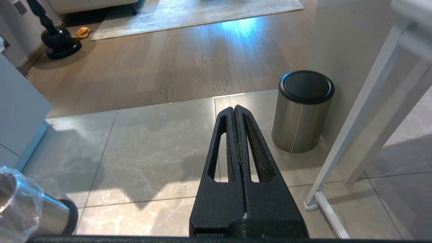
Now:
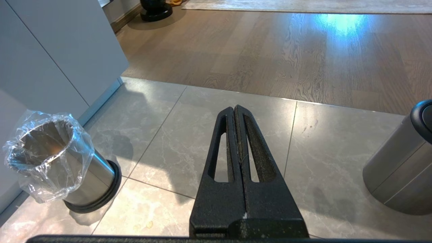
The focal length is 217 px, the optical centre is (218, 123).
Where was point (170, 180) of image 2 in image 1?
[126, 194]
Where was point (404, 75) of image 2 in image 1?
[284, 59]
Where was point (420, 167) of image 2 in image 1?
[294, 118]
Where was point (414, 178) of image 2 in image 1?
[295, 126]
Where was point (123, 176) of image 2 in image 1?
[79, 207]
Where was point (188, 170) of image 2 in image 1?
[140, 180]
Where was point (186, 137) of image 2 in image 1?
[130, 154]
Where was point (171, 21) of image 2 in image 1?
[83, 54]
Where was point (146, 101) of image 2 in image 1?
[80, 135]
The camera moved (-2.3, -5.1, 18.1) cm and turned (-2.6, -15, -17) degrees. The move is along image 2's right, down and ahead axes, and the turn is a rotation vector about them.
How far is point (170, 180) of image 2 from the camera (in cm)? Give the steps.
Match in image 1: (126, 194)
Lens distortion: small
With the camera's turn undone = (126, 194) rotated by (2.6, 15, 17) degrees = (174, 159)
Disparity in y = 159 - 180 = -21 px
Pixels from centre = 159 - 123 = 36 px
Depth = (focal length * move down - pixels from centre * move ahead) / disparity = (217 * (-5.1) - 36 * 18.1) / (-21) = (-1106.7 - 651.6) / (-21) = -1758.3 / (-21) = 83.7 cm
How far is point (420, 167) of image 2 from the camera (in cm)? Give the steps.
Match in image 1: (294, 118)
Lens distortion: small
With the camera's turn undone = (294, 118) rotated by (2.6, 15, 17) degrees = (364, 142)
Disparity in x = 364 - 420 = -56 px
Pixels from centre = 364 - 218 = 146 px
Depth = (focal length * move right - pixels from centre * move ahead) / disparity = (217 * (-2.3) - 146 * 18.1) / (-56) = (-499.1 - 2642.6) / (-56) = -3141.7 / (-56) = 56.1 cm
